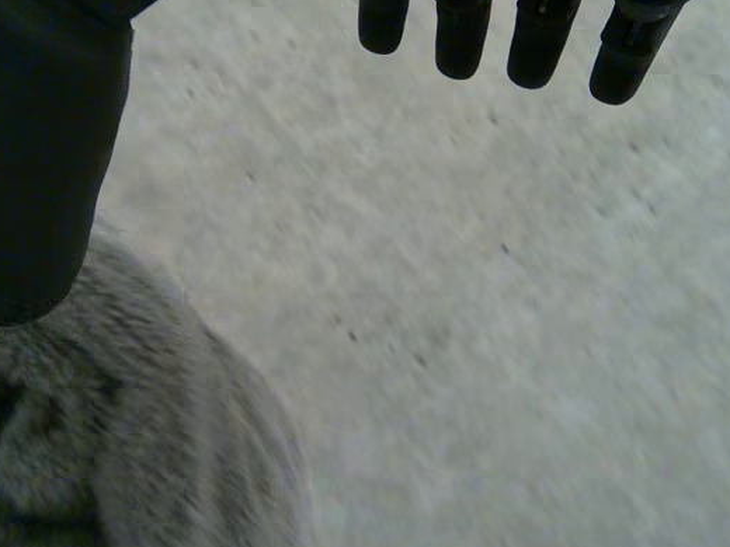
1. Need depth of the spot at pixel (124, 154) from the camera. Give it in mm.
539 mm
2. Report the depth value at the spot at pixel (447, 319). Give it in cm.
57.1 cm
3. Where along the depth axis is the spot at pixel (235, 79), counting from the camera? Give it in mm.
538 mm
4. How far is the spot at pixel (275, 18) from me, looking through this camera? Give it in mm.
536 mm
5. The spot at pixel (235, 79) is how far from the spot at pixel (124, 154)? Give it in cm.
13.2 cm
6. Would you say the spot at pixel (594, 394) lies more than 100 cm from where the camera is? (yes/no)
No
